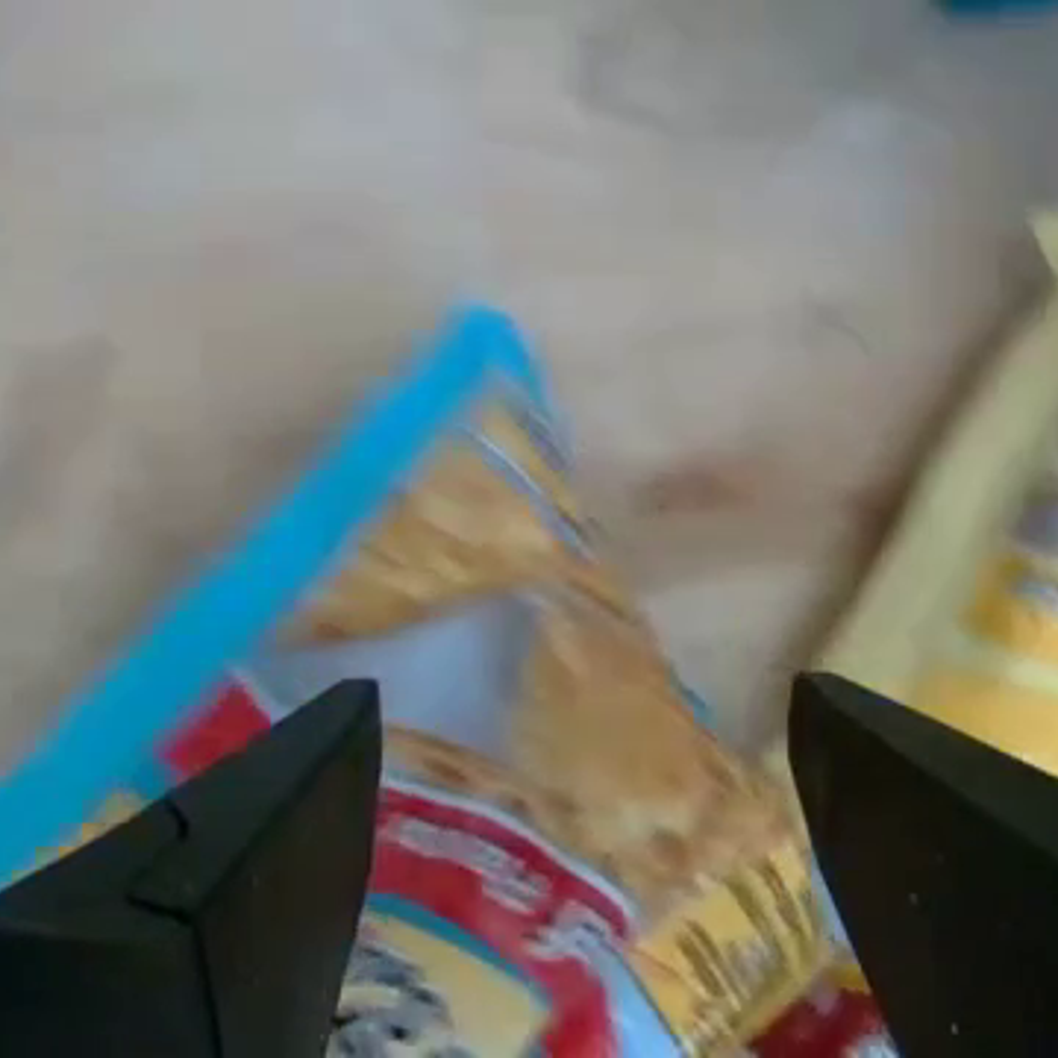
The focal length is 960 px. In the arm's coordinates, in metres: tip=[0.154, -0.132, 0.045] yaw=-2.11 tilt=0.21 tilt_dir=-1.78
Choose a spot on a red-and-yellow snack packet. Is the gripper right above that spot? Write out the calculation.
Red-and-yellow snack packet: pixel (512, 768)
Spot straight below the gripper: (538, 643)
Offset right in the image ≈ -0.003 m
Offset up in the image ≈ -0.016 m
Image right, in the arm's axes = (cos(yaw), sin(yaw)) = (cos(-2.11), sin(-2.11)) = (-0.513, -0.858)
Image up, in the arm's axes = (-sin(yaw), cos(yaw)) = (0.858, -0.513)
Move = offset right * image right + offset up * image up = -0.003 * (-0.513, -0.858) + (-0.016) * (0.858, -0.513) = (-0.012, 0.011) m
Goal = tip + move = (0.154, -0.132) + (-0.012, 0.011) = (0.142, -0.121) m
Length of the move = sqrt((-0.012)^2 + 0.011^2) = 0.016 m
Lined up (within 0.02 m)? 0.016 < 0.02, so yes
